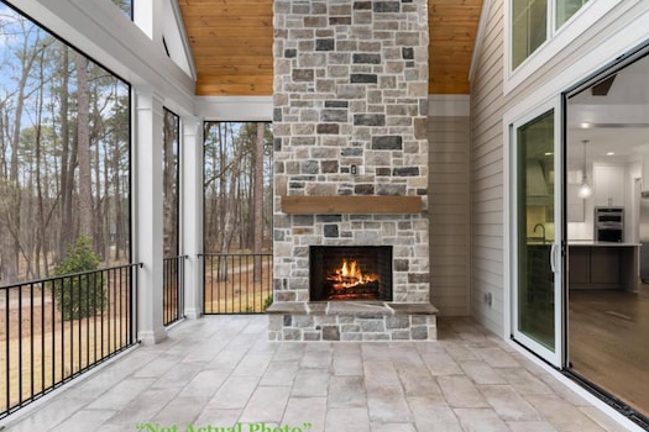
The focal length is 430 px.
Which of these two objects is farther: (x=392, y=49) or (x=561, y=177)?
(x=392, y=49)

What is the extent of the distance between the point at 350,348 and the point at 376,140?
7.27 feet

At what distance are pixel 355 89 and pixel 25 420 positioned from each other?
13.0 feet

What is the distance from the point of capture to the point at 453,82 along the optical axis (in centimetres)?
558

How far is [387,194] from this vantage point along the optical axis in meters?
4.69

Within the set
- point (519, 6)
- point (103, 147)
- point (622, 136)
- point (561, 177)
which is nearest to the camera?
point (561, 177)

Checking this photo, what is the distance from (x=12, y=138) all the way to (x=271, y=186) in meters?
2.88

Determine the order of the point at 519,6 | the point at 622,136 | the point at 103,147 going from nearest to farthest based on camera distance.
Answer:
the point at 519,6, the point at 103,147, the point at 622,136

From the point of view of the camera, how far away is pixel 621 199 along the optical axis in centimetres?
900

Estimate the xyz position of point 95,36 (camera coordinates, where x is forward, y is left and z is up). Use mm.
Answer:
(3462, 1813, 1433)

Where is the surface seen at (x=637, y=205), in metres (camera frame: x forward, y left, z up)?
(8.89, -6.74, 0.23)

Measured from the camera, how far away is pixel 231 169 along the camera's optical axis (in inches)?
239

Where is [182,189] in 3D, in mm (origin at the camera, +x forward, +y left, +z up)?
(5713, 1853, 354)

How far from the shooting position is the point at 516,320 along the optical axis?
167 inches

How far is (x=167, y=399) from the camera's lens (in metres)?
3.13

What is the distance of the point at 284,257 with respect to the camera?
475 cm

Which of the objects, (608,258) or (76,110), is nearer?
(76,110)

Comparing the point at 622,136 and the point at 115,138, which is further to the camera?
the point at 622,136

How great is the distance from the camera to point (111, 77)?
4.55 meters

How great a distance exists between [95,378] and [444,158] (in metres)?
4.50

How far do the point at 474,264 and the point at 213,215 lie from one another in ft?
11.7

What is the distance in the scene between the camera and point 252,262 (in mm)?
6099

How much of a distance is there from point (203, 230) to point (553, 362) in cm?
436
